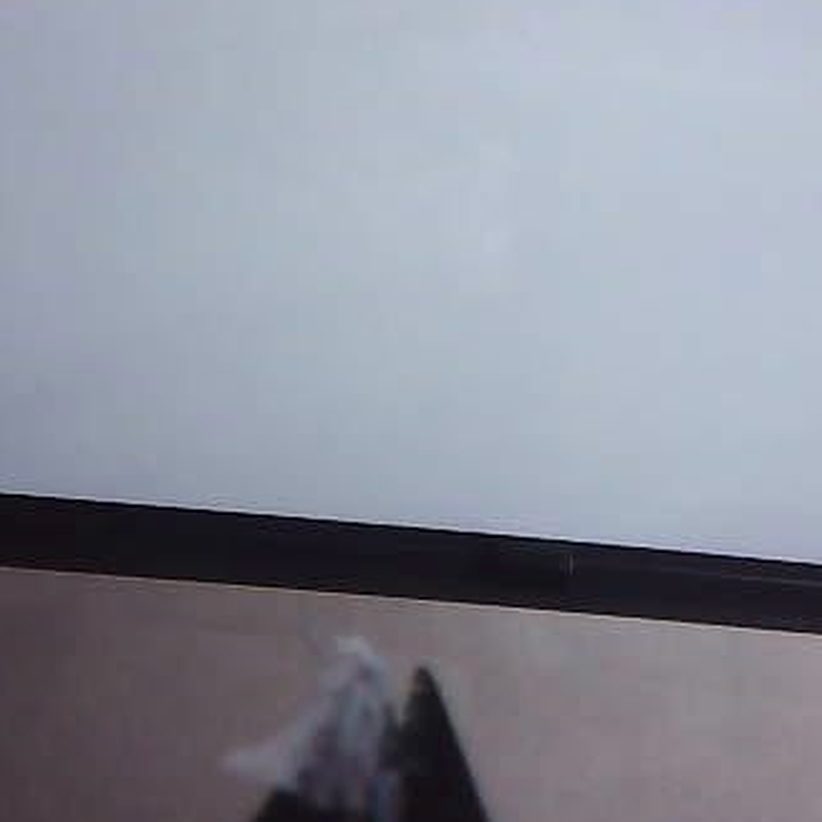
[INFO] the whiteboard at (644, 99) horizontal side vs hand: Right
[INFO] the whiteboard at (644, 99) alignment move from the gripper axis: Right: 5.6 cm and down: 6.7 cm
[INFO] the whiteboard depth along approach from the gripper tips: 31.2 cm
